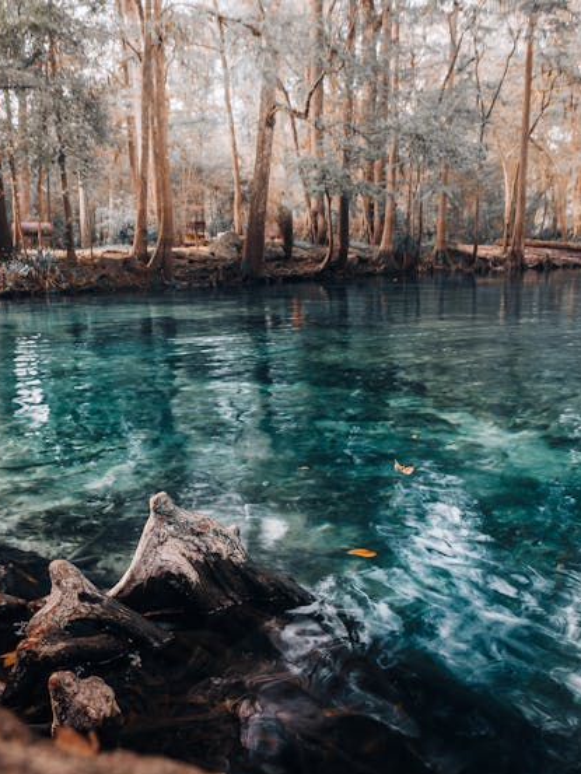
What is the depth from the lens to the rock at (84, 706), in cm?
263.7
